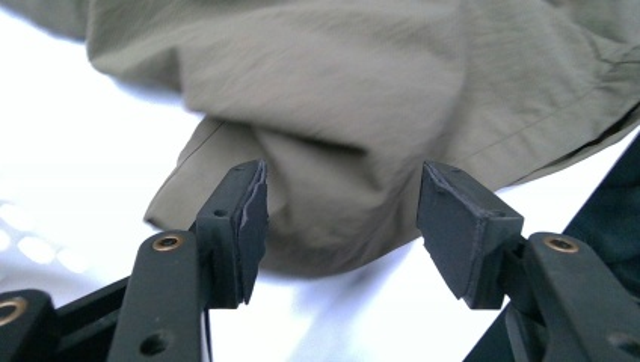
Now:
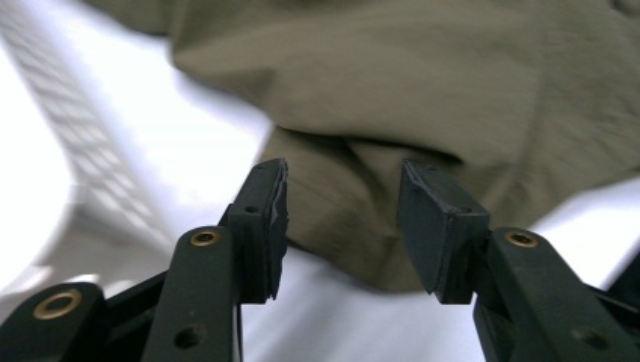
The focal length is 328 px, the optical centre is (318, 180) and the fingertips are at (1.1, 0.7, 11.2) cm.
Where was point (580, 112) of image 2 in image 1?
[507, 103]
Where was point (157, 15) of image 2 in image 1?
[74, 18]
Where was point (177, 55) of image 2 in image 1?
[96, 57]
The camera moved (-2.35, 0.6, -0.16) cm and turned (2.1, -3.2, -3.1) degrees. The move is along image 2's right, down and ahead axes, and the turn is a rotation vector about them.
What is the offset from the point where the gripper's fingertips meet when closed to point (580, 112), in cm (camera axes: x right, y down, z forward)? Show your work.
Same point in image 1: (507, 103)
Lens distortion: small
Corrected for the turn = (507, 103) rotated by (-2.1, 3.2, 3.1) degrees = (534, 124)
Parallax in x = 534 - 580 = -46 px
Pixels from centre = 534 - 318 = 216 px
Depth = (focal length · move right - pixels from centre · move ahead) / parallax = (328 · (-2.35) - 216 · (-0.16)) / (-46) = (-770.8 - (-34.56)) / (-46) = -736.24 / (-46) = 16.0 cm
Right of the camera = (x - centre x) · depth / focal length = (580 - 318) · 16.0 / 328 = 12.8 cm
Down from the camera = (y - centre y) · depth / focal length = (112 - 180) · 16.0 / 328 = -3.3 cm
Offset = (right, down, depth) - fingertips = (12.8, -3.3, 16.0) - (1.1, 0.7, 11.2) = (11.7, -4.0, 4.8) cm
Between the fingers? no
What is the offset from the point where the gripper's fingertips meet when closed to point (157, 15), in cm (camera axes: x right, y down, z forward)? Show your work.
Same point in image 1: (74, 18)
Lens distortion: small
Corrected for the turn = (74, 18) rotated by (-2.1, 3.2, 3.1) degrees = (113, 27)
Parallax in x = 113 - 157 = -44 px
Pixels from centre = 113 - 318 = -205 px
Depth = (focal length · move right - pixels from centre · move ahead) / parallax = (328 · (-2.35) - (-205) · (-0.16)) / (-44) = (-770.8 - 32.8) / (-44) = -803.6 / (-44) = 18.3 cm
Right of the camera ≈ -9.1 cm
Down from the camera ≈ -9.3 cm
Offset = (right, down, depth) - fingertips = (-9.1, -9.3, 18.3) - (1.1, 0.7, 11.2) = (-10.2, -10.0, 7.1) cm
Between the fingers? no
